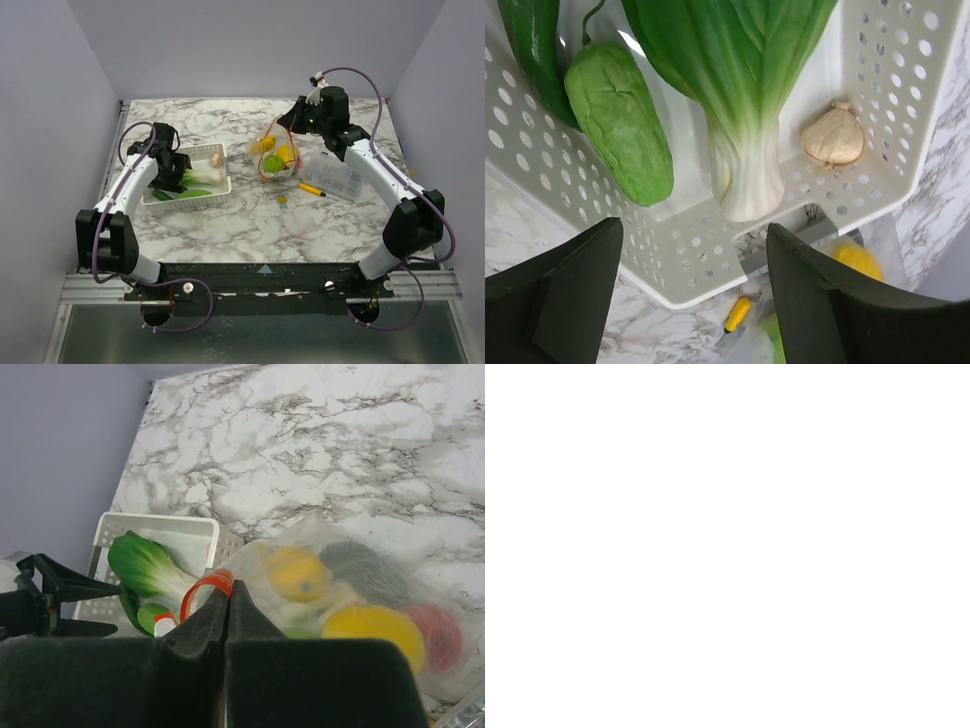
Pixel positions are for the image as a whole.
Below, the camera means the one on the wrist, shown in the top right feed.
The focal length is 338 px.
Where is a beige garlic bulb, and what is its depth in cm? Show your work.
Pixel: (833, 136)
Edge pixels: (814, 158), (857, 119)
Size in the image = sqrt((857 - 814)^2 + (158 - 119)^2) = 58 px
Real size: about 4.5 cm
Distance = focal length * real size / size in the image = 338 * 4.5 / 58 = 26.2 cm
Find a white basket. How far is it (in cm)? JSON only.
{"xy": [686, 278], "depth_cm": 27.2}
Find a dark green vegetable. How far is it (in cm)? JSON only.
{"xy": [531, 28], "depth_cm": 14.4}
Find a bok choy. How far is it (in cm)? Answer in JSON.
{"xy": [729, 54], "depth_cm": 14.5}
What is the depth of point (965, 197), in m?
0.520
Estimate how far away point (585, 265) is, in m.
0.105
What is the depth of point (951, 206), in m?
0.528
